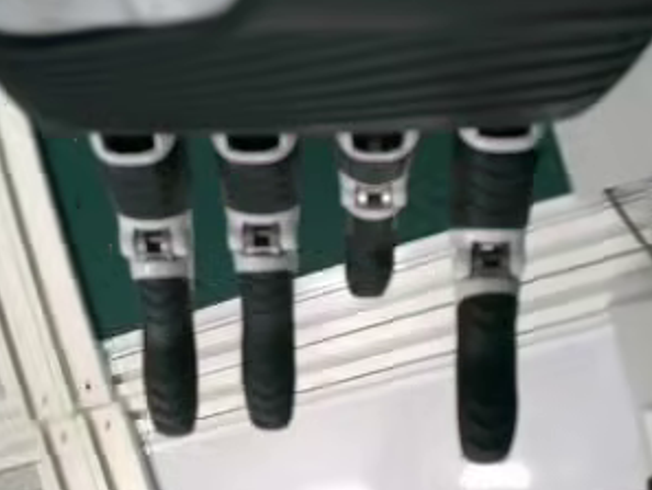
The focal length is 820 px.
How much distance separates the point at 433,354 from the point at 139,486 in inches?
12.47

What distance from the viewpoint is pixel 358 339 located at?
2.320 feet

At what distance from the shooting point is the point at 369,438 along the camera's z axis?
0.71 meters

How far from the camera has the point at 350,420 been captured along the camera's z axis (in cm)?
71.3

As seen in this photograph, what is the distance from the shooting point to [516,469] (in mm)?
678

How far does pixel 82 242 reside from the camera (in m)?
0.75

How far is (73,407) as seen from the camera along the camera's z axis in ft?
2.53

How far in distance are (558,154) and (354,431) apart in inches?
11.58

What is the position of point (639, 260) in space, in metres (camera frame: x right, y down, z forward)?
(0.252, 0.008, 0.639)

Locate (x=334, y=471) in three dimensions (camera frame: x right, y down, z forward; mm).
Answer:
(9, 202, 721)

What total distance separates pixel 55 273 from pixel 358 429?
0.32 m

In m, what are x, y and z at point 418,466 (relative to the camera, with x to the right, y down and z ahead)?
(0.082, 0.193, 0.701)

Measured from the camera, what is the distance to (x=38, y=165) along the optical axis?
74.4 centimetres

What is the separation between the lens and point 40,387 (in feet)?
2.55

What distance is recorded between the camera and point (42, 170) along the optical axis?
745 mm

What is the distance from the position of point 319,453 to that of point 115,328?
0.733 ft
